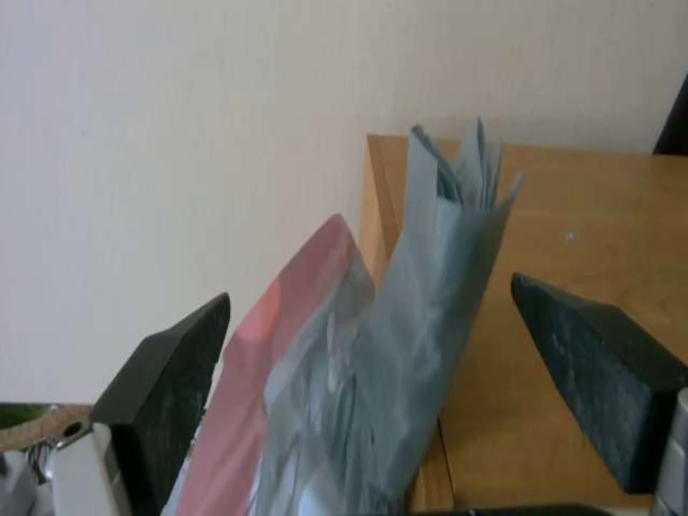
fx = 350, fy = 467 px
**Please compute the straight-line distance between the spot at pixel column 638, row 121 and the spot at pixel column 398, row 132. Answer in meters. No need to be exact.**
0.33m or so.

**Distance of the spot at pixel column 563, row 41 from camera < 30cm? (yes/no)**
No

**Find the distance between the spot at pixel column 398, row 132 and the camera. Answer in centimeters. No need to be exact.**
I'd say 46cm.

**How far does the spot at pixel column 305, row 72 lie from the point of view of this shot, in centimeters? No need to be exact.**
Estimated at 42cm.

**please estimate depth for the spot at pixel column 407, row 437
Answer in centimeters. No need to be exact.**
Estimated at 14cm.

